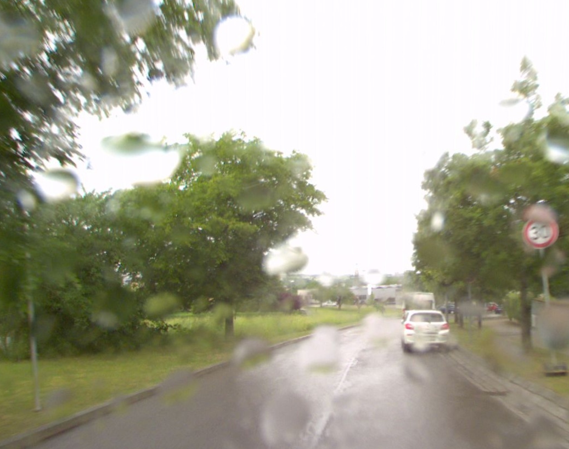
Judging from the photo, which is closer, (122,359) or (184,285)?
(122,359)

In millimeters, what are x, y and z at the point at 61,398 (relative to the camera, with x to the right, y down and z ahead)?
(-3568, 2805, 8744)

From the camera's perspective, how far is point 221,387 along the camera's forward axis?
33.8ft

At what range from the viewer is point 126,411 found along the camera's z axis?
828cm

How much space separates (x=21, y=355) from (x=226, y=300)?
7.81 m

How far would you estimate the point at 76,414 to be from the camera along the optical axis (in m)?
7.32

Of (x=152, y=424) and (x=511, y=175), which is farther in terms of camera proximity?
(x=511, y=175)

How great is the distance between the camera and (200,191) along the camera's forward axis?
1734 cm

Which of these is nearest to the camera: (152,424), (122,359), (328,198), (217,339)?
(152,424)

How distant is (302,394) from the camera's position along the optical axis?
917 centimetres

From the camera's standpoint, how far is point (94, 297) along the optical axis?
1613 cm

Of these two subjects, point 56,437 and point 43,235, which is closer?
point 56,437

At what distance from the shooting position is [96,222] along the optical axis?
1599cm

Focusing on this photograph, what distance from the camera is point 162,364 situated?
13.8m

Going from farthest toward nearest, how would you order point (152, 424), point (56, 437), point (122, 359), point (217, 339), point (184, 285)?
point (217, 339) → point (184, 285) → point (122, 359) → point (152, 424) → point (56, 437)

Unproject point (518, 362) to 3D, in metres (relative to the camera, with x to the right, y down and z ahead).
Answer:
(5.21, 2.99, 11.00)

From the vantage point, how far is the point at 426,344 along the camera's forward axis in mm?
17949

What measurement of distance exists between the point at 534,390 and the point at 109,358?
11885 mm

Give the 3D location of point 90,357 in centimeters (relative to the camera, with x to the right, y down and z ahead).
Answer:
(-566, 395, 1612)

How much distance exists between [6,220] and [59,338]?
31.9 feet

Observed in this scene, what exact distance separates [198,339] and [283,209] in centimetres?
617

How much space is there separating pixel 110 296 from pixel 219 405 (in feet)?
26.6

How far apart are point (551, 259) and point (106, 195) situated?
12.7m
